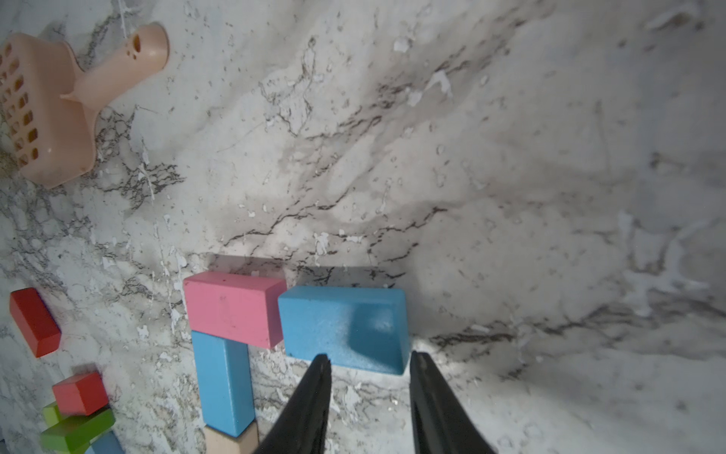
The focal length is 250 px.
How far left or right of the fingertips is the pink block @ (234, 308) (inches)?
left 2.6
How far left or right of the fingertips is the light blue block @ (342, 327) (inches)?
left 0.4
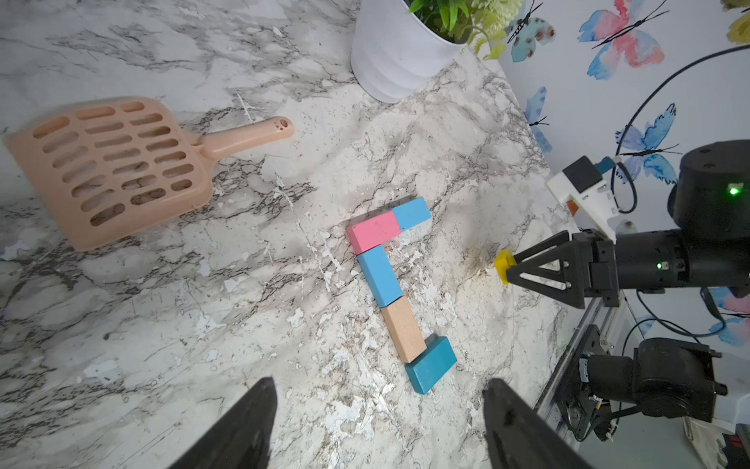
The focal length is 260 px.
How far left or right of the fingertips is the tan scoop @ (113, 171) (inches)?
left 7.3
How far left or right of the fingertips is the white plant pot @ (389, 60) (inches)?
right 0.5
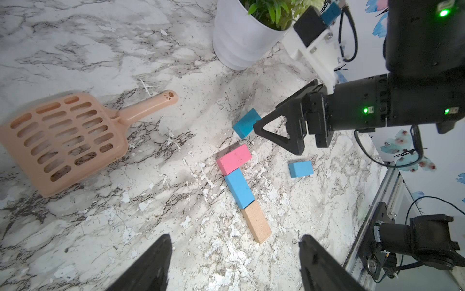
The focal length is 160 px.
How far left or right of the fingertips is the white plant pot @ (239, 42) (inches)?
right 0.3
